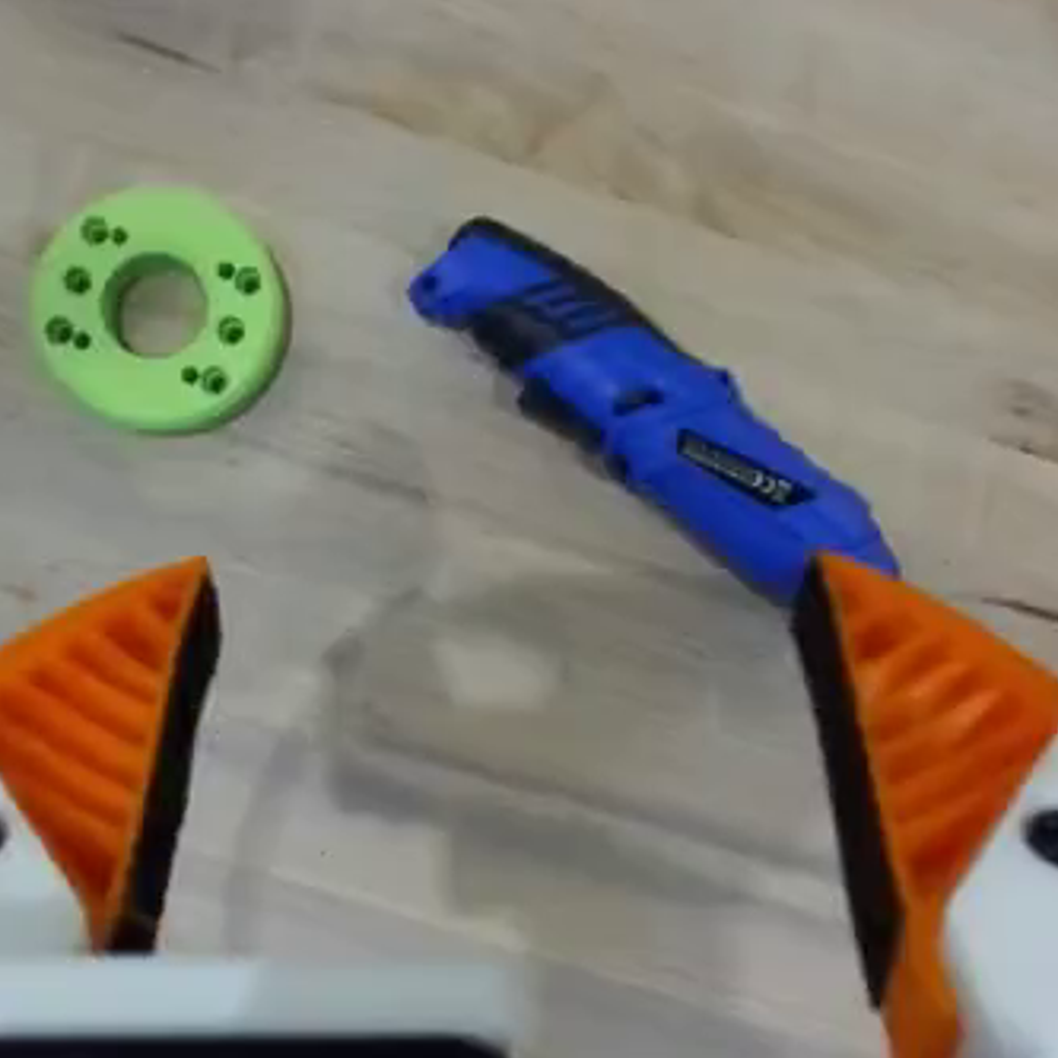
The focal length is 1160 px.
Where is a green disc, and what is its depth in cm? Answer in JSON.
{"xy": [160, 227], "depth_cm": 41.7}
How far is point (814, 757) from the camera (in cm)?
43.8
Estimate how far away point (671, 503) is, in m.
0.410
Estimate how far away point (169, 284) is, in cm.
43.3
